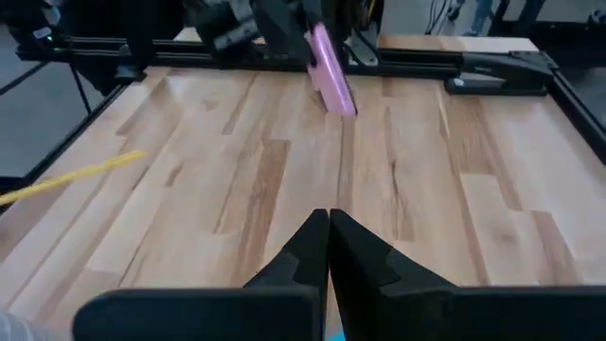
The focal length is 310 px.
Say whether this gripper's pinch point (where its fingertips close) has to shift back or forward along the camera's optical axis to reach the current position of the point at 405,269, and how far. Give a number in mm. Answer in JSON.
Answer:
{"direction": "back", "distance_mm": 45}

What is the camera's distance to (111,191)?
1.228ft

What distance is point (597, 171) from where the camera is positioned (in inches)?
14.70

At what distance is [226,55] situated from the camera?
1.038ft

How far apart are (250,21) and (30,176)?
352 millimetres

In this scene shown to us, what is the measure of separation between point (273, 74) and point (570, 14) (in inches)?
89.66

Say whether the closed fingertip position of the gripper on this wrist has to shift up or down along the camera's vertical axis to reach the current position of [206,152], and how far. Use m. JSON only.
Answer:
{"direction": "up", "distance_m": 0.046}

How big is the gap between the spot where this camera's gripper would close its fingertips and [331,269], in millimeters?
20

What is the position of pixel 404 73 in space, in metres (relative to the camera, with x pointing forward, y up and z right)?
(0.528, 0.170, 0.176)

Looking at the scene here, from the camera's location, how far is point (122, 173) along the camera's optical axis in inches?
15.58

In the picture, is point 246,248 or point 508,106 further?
point 508,106

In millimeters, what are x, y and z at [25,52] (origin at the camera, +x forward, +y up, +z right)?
(616, 241, -560)

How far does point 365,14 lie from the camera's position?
527mm

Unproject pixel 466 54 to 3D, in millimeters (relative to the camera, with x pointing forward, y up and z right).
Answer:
(471, 181, 253)

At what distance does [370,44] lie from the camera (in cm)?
52.9

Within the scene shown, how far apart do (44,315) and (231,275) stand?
0.17m

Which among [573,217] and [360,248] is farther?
[573,217]

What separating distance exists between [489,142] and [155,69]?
580mm

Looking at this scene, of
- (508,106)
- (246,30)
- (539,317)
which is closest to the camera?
(539,317)

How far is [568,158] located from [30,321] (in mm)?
613

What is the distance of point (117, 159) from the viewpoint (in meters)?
0.41

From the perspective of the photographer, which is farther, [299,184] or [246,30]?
[299,184]

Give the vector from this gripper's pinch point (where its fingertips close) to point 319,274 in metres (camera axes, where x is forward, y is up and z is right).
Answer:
(-0.047, -0.002, -0.007)

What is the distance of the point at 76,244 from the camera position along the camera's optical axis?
12.75 inches

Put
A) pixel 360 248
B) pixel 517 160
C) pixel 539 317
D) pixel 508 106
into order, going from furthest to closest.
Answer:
1. pixel 508 106
2. pixel 517 160
3. pixel 360 248
4. pixel 539 317

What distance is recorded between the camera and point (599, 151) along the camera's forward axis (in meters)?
0.39

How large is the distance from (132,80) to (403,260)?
24.19 inches
